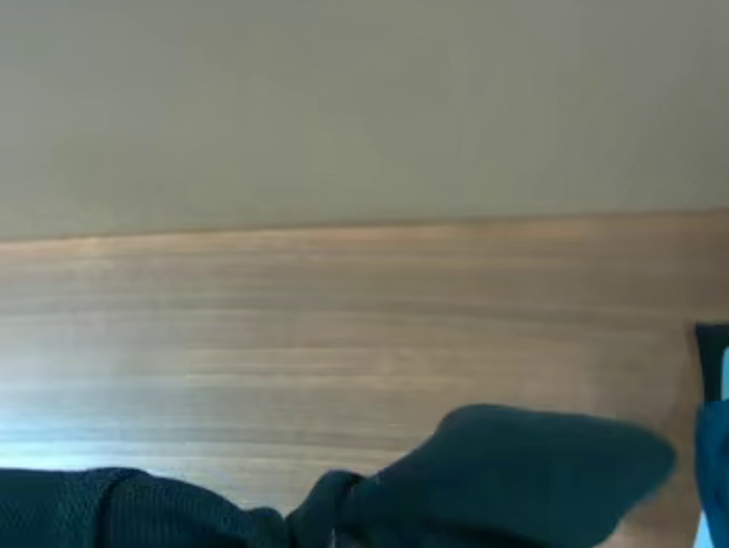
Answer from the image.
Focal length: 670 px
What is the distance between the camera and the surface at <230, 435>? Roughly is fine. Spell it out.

five hundred sixty-three millimetres

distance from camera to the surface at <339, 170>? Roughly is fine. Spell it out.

six hundred thirteen millimetres

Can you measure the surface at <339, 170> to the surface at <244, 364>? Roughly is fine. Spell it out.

one hundred ninety-six millimetres

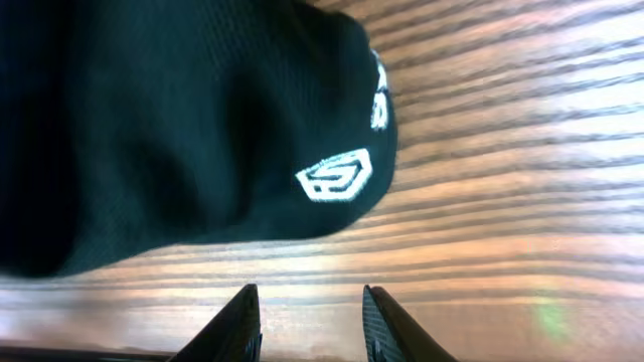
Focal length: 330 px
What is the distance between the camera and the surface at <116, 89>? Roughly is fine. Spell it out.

ninety-five millimetres

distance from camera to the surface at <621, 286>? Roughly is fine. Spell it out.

one hundred twenty-five millimetres

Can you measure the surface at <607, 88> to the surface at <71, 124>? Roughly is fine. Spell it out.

one hundred fifty-two millimetres

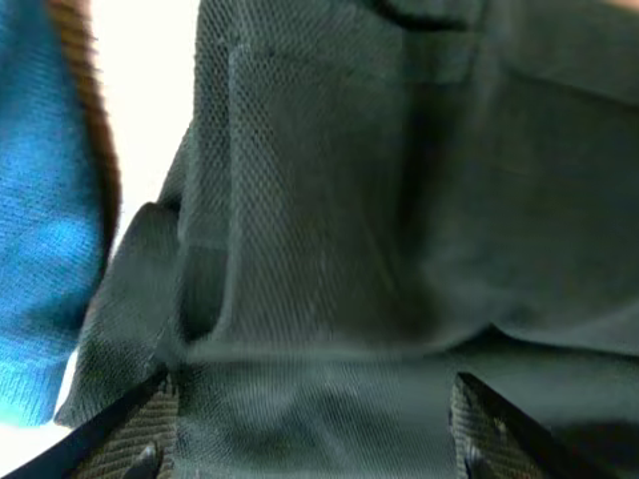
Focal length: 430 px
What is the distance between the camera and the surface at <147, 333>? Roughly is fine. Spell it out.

ninety-two millimetres

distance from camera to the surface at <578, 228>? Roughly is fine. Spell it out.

one hundred five millimetres

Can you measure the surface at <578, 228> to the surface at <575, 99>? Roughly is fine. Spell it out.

thirty-one millimetres

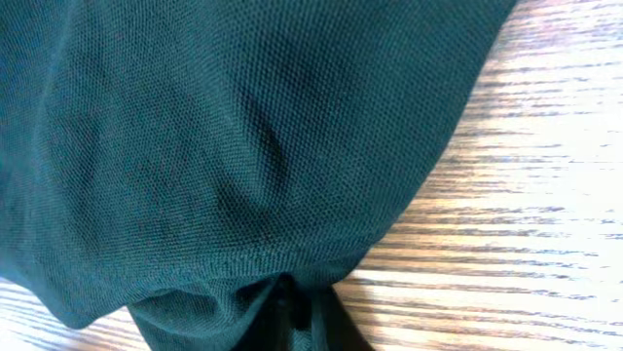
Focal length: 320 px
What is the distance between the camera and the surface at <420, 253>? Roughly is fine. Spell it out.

ninety-one millimetres

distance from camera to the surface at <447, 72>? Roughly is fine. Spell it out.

sixty-six millimetres

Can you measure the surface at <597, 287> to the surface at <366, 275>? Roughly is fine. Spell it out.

fifty-eight millimetres

